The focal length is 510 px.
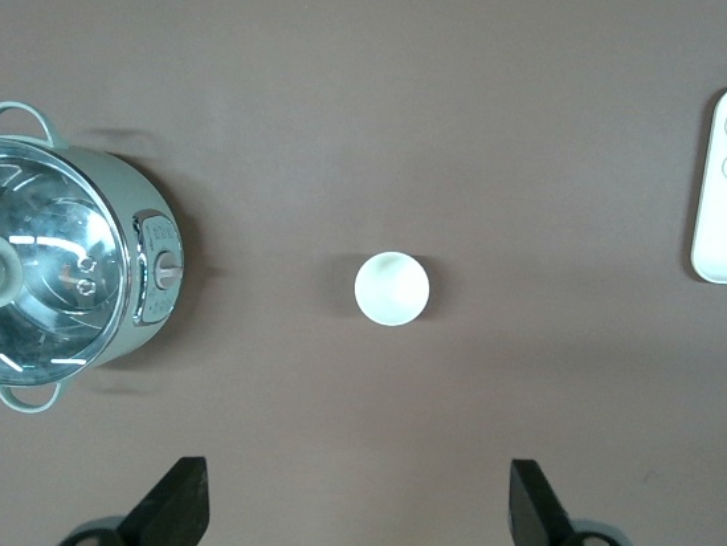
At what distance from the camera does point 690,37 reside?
553mm

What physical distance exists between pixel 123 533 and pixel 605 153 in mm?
599

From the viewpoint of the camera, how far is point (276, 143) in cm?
61.2

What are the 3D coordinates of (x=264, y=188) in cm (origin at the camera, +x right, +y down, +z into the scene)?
(-11.7, -9.9, 62.0)

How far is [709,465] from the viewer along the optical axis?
60.5 cm

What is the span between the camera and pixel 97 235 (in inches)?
21.90

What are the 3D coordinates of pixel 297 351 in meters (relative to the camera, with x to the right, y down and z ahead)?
(-0.081, 0.098, 0.639)

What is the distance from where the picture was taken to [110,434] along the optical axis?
2.224ft

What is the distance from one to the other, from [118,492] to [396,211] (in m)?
0.52

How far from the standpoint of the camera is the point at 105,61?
0.62m

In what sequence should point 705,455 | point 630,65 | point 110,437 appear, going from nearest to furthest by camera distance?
point 630,65 → point 705,455 → point 110,437

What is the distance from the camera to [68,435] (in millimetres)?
684

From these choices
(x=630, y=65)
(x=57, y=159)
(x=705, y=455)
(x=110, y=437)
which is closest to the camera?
(x=57, y=159)

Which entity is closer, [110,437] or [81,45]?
[81,45]

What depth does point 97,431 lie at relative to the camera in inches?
26.74

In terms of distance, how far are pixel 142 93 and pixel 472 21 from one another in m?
0.39

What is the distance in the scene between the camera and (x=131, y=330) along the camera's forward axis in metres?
0.54

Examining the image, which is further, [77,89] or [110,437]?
[110,437]

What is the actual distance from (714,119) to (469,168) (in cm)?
27.6

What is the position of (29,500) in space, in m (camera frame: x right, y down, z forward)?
(-0.450, 0.307, 0.700)

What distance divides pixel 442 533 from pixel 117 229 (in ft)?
1.74

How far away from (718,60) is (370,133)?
394mm

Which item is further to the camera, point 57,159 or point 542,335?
point 542,335
